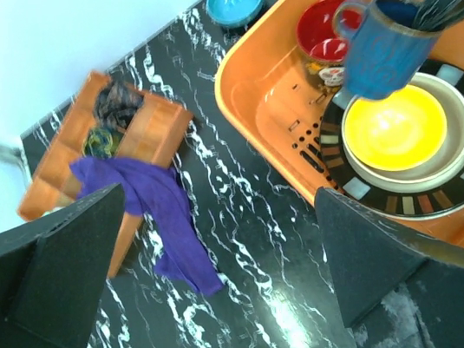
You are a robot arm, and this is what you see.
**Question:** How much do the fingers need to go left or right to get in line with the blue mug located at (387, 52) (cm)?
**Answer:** Something like 13.5 cm to the right.

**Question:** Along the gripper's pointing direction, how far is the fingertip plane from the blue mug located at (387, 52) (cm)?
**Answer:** 15.8 cm more.

